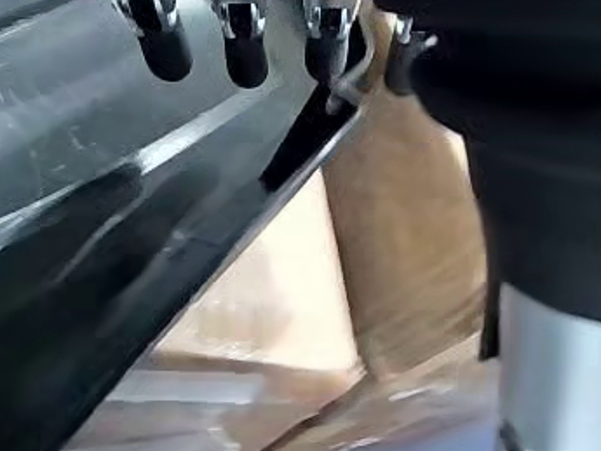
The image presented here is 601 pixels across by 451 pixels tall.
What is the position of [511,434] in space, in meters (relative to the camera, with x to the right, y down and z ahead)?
(0.032, 0.032, 0.087)

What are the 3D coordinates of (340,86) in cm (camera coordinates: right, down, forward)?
(1.3, -4.7, 18.1)

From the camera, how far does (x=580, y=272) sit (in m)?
0.066

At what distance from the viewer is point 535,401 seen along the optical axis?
0.260ft

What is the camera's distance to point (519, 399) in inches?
3.22

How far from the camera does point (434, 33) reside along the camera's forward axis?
69 millimetres

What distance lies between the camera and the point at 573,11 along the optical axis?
5.0 cm

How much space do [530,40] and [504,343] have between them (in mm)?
45

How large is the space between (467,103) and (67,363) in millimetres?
93

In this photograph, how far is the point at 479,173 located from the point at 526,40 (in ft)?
0.057

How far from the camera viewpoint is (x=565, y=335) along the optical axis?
71 mm

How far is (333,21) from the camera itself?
0.146 metres

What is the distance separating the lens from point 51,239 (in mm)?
137

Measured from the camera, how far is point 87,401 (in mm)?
108

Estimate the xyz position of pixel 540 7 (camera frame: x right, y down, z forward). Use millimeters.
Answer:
(23, -21, 52)
